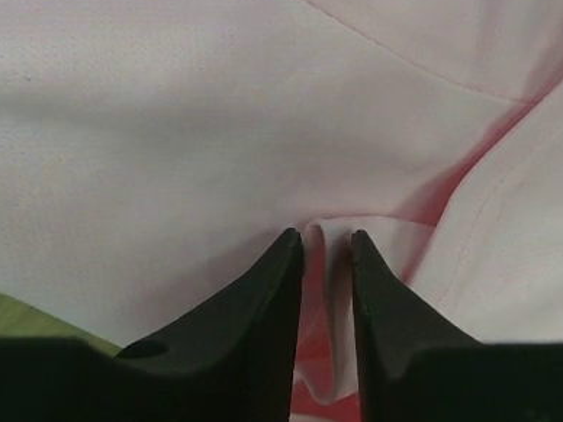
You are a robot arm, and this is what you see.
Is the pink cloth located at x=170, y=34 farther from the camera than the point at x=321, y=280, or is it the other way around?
point at x=321, y=280
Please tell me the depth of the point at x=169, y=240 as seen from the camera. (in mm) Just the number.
148
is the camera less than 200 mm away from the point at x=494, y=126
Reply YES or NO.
YES
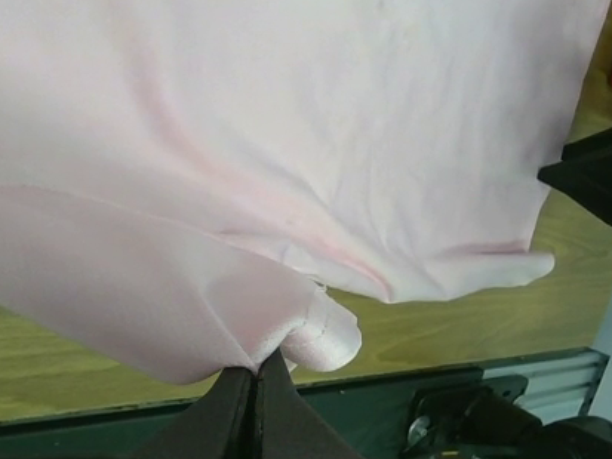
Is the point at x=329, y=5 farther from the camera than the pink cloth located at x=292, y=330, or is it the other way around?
point at x=329, y=5
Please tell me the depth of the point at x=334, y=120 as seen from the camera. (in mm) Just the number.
347
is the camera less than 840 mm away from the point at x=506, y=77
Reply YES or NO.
YES
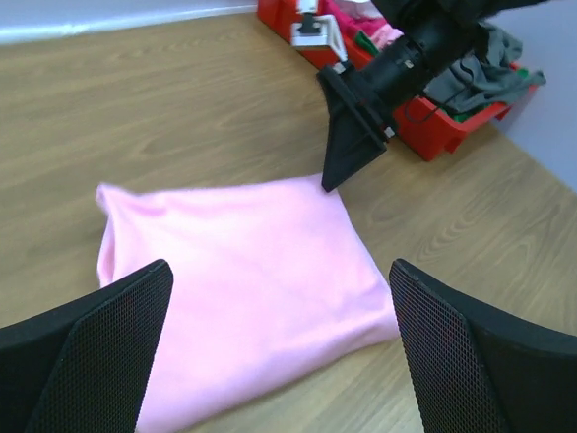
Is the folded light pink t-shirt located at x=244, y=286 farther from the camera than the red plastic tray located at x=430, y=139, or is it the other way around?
red plastic tray
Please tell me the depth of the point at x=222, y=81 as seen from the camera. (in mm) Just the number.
549
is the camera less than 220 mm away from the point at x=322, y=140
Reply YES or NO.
NO
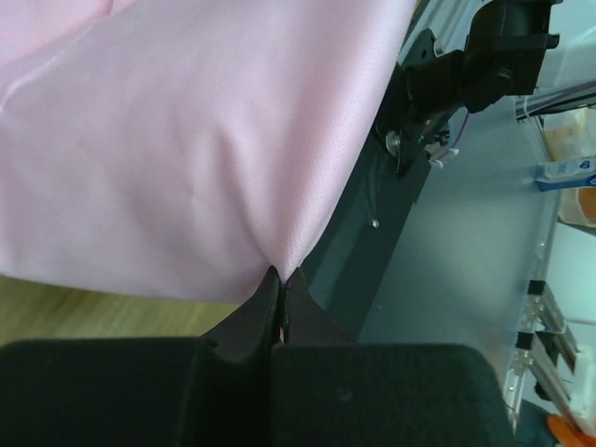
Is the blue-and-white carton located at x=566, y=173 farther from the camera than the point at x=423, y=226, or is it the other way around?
blue-and-white carton located at x=566, y=173
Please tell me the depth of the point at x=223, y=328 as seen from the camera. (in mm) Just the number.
85
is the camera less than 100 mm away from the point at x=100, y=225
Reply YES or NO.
NO
